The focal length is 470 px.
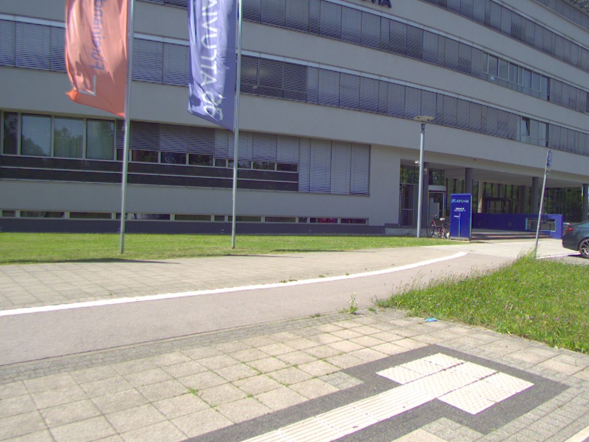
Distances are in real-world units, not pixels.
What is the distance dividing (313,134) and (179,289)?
56.4 ft

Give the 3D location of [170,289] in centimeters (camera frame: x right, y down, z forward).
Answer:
(-176, 95, 689)

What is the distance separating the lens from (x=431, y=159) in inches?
1080

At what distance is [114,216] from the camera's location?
67.9 feet

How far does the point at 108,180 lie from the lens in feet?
67.7

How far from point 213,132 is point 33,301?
16.7 m

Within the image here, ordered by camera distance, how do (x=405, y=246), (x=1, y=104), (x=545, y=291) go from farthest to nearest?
(x=1, y=104) > (x=405, y=246) > (x=545, y=291)

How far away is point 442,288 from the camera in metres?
6.98

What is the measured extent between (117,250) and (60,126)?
11.2 meters

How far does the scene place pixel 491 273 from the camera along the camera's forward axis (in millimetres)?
8761

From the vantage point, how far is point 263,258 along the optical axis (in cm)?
1101

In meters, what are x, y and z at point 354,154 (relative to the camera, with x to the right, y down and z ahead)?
(3.24, -3.38, 24.86)

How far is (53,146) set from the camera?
20.3 metres

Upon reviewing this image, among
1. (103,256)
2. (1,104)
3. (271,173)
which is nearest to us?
(103,256)

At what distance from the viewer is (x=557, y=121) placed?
33.9 meters

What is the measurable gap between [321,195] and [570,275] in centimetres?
1563

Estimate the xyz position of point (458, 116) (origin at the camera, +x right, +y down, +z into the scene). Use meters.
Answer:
(9.85, -5.98, 27.65)

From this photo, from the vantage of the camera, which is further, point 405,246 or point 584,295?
point 405,246

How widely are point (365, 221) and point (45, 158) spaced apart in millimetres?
15204

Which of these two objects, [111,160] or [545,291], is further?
[111,160]

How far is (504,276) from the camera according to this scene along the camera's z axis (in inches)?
329

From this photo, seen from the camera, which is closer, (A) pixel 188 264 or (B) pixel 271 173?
(A) pixel 188 264

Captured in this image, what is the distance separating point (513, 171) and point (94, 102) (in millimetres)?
30115
